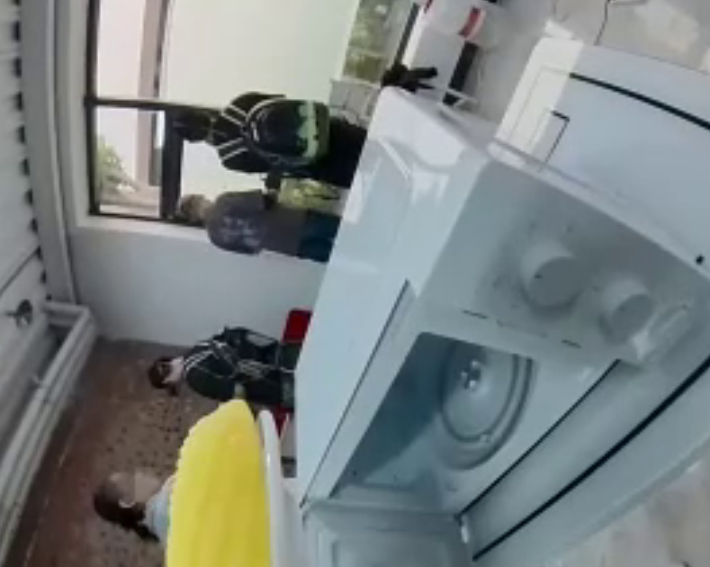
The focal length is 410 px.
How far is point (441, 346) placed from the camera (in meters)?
0.614

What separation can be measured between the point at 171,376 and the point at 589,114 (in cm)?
252.4

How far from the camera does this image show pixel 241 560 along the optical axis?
95 mm

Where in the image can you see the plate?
(276, 500)

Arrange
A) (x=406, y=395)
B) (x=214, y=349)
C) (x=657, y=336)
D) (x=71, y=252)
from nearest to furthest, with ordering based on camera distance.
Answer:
(x=657, y=336) → (x=406, y=395) → (x=214, y=349) → (x=71, y=252)

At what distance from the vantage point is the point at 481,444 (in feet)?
1.555

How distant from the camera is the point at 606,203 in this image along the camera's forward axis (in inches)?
11.44

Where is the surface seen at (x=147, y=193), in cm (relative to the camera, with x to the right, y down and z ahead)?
(-171.2, -85.4, 336.1)

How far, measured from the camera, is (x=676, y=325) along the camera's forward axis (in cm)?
30.1

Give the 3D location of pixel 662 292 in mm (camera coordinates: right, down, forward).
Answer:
(226, -9, 280)

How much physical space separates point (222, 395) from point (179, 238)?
59.86 inches

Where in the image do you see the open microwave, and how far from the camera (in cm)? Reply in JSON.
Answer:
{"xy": [506, 365], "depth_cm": 48.7}

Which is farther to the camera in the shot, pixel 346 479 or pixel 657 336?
pixel 346 479

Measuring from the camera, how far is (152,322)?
3586mm

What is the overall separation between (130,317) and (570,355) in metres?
3.885

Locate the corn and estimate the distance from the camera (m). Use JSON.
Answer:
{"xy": [214, 522], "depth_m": 0.103}

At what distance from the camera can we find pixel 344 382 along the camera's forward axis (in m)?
0.396

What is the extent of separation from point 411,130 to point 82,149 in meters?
3.558

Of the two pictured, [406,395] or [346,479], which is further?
[406,395]

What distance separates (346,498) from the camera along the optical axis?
0.468 m
